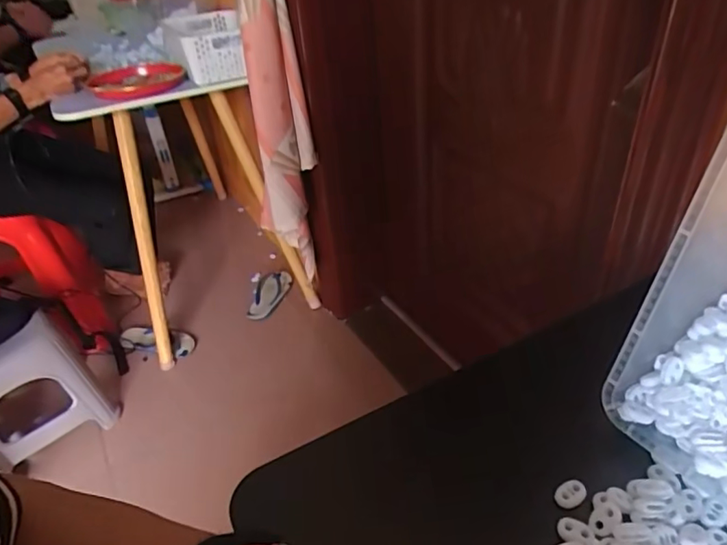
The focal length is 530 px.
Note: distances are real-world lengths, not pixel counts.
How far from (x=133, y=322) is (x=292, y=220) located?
74.0 cm

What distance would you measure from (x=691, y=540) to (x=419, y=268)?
1.24 meters

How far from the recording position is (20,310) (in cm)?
118.8

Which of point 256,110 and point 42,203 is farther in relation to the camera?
point 42,203

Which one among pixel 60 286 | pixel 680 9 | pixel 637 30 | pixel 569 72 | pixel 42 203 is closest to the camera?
pixel 680 9

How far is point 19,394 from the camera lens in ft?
3.99

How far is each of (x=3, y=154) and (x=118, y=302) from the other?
589mm

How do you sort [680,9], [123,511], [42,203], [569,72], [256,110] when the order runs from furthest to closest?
1. [42,203]
2. [256,110]
3. [569,72]
4. [680,9]
5. [123,511]

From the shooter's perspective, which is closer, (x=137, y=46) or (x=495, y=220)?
(x=495, y=220)

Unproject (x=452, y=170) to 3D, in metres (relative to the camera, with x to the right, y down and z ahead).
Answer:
(0.210, -0.239, 1.246)

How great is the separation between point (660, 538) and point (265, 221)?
1.25 meters

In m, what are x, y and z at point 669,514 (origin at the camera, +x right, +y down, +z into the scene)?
(0.196, 0.155, 0.332)

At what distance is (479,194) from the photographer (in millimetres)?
1228

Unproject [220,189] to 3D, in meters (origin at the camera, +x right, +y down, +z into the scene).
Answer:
(-0.594, -0.347, 2.266)

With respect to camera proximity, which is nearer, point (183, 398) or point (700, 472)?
point (700, 472)

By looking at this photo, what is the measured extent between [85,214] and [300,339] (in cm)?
65.5

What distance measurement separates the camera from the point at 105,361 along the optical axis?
5.062 feet

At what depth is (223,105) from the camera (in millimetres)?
1316

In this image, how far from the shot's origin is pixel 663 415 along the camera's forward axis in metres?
0.36

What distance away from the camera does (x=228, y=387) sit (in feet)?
5.00

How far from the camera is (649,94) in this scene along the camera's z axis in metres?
0.50

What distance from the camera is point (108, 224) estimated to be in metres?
1.38

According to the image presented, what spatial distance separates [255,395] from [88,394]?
41.0cm
